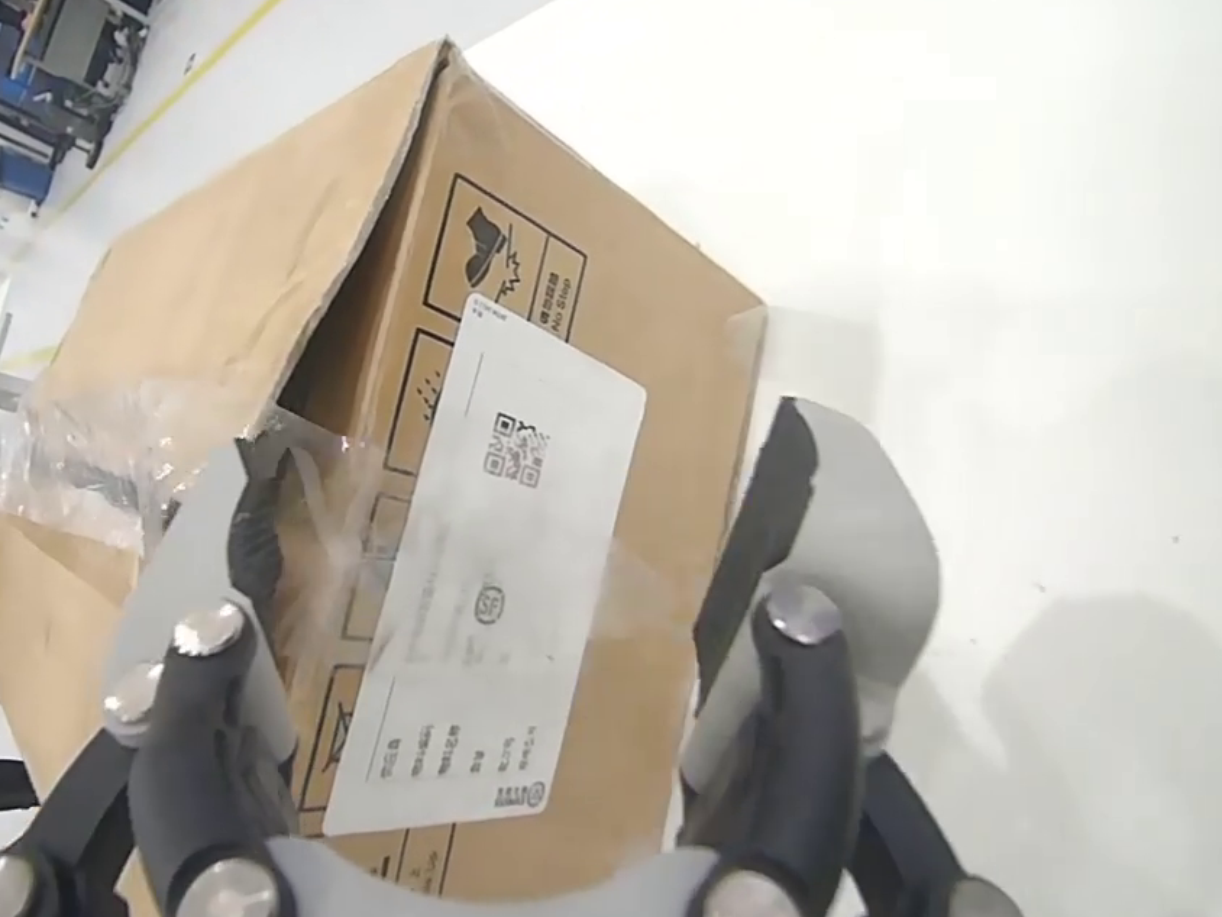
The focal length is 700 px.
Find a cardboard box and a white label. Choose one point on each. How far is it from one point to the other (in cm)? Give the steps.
Cardboard box: pixel (229, 316), depth ≈ 17.6 cm
White label: pixel (487, 574), depth ≈ 18.1 cm
Gap in the image plane ≈ 9.3 cm
Depth gap = 18.1 - 17.6 = 0.5 cm
Straight-line distance = √(gap in the image plane² + depth gap²) = √(9.3² + 0.5²) = 9.3 cm
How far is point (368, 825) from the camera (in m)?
0.17
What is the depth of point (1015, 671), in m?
0.18
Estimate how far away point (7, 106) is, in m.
4.84
